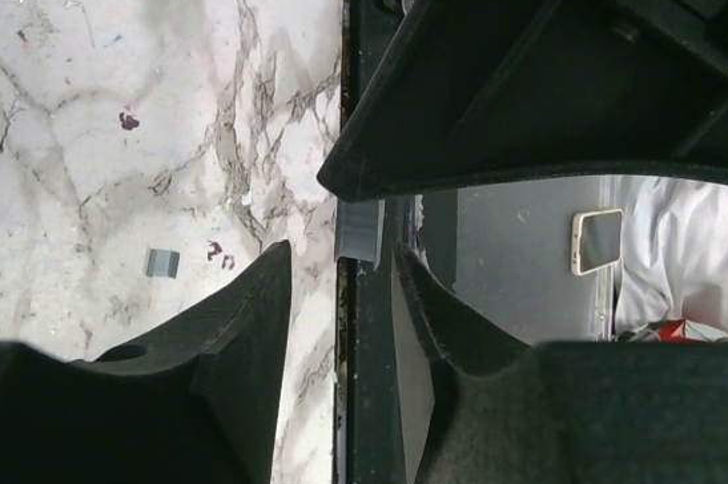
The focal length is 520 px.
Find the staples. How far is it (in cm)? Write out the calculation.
Position in the image: (361, 232)
Opposite edges: (335, 231), (380, 233)
Span in pixels = sqrt((380 - 335)^2 + (233 - 231)^2) = 45 px
True span ≈ 1.3 cm
Depth = focal length * true span / span in pixels = 520 * 1.3 / 45 = 15.0 cm
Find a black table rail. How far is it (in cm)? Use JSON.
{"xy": [366, 395], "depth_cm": 37.5}
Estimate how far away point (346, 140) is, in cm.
13.2
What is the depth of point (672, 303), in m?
0.95
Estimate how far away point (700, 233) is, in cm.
89.5
